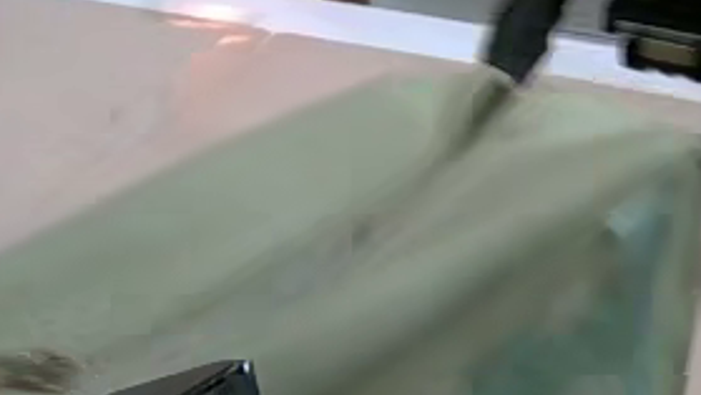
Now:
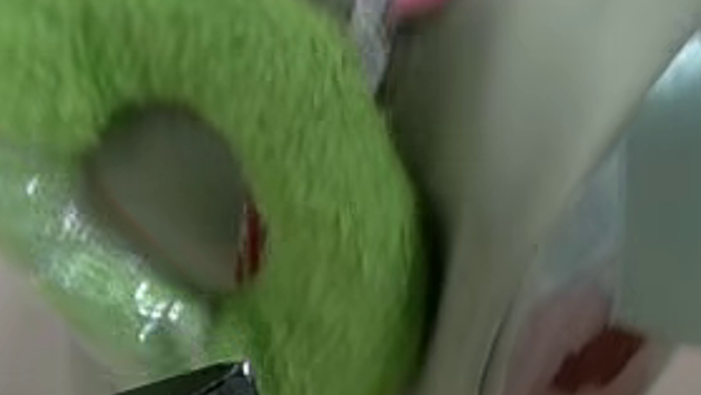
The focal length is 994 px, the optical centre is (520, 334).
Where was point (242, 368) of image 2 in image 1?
on the gripper
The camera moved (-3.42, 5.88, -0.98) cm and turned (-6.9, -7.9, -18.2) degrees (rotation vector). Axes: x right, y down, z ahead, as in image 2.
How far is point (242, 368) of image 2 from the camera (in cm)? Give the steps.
In image 1: it moves with the camera, so can't triangulate
Depth: about 10.0 cm
